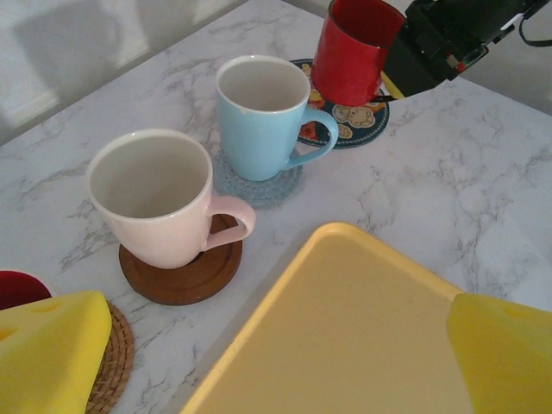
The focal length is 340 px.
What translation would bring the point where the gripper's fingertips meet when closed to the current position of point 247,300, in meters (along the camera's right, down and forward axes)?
(-0.025, 0.053, 0.200)

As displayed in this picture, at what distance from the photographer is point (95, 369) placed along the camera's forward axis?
0.297 feet

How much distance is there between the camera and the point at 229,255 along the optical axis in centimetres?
30.7

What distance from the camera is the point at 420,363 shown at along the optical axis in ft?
0.906

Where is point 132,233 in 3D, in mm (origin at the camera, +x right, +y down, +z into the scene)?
(-91, 18, 215)

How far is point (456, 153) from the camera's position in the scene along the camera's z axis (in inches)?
16.83

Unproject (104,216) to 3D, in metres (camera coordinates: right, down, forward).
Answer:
(-0.106, 0.007, 0.209)

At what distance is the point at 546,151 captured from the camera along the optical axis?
0.447 metres

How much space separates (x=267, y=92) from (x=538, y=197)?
0.344m

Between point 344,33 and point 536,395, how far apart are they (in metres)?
0.324

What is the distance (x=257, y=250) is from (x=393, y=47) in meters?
0.225

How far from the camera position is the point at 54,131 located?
0.380 meters

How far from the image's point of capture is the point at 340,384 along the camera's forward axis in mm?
262

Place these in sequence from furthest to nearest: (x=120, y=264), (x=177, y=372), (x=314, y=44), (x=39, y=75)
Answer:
(x=314, y=44) → (x=39, y=75) → (x=120, y=264) → (x=177, y=372)

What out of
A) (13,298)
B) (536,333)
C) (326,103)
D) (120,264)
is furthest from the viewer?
(326,103)

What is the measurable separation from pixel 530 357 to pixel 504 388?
1.3 cm

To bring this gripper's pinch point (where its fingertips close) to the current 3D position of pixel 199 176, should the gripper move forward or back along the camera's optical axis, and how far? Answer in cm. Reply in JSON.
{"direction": "forward", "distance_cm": 15.4}

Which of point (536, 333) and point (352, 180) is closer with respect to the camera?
point (536, 333)

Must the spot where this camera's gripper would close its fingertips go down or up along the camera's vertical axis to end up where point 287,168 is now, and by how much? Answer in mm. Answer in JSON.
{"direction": "up", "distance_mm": 68}

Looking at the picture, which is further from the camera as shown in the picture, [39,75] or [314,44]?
[314,44]

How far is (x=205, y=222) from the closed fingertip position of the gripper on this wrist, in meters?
0.161

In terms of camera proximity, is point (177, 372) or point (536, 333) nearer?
point (536, 333)

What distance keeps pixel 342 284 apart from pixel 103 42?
40.4cm

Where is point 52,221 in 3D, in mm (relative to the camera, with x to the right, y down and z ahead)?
(-212, 15, 319)

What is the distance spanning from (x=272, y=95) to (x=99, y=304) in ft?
0.902

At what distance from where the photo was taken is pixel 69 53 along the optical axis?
0.387 m

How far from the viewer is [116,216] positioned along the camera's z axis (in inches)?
7.99
